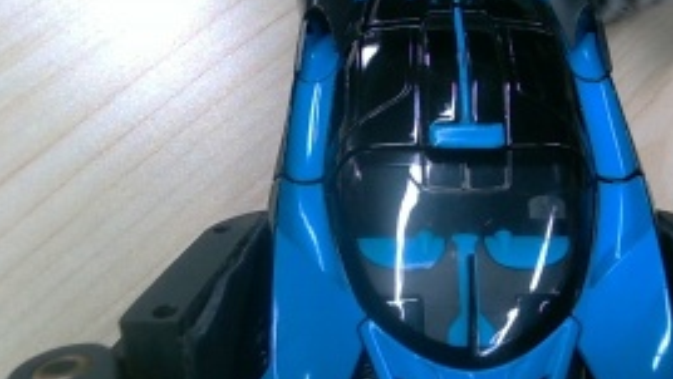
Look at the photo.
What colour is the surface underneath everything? It is a pale beige wood colour.
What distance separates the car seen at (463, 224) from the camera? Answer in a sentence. The depth is 7.3 cm.
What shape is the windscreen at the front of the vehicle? It is rounded, curving like the end of an oval.
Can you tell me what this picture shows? It shows a close view from above of a shiny blue and black toy car on a pale wood-grain surface, with a dark gripper part at the lower left.
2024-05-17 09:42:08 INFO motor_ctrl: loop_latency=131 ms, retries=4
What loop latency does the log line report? 131 ms
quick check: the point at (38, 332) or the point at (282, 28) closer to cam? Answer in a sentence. The point at (38, 332) is closer to the camera.
